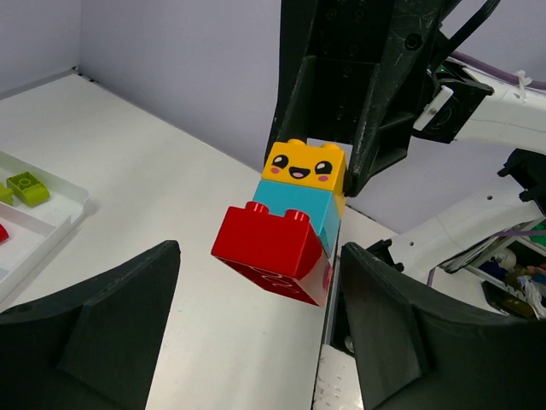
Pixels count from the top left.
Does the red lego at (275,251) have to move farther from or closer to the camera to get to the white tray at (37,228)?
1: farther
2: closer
1: farther
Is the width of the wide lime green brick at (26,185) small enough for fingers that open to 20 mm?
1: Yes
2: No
2: No
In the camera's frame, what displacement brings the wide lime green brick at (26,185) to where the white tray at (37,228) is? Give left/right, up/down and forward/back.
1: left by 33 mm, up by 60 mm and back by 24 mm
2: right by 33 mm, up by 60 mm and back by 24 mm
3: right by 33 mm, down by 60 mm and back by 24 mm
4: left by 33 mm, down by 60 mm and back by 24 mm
3: right by 33 mm, down by 60 mm and back by 24 mm
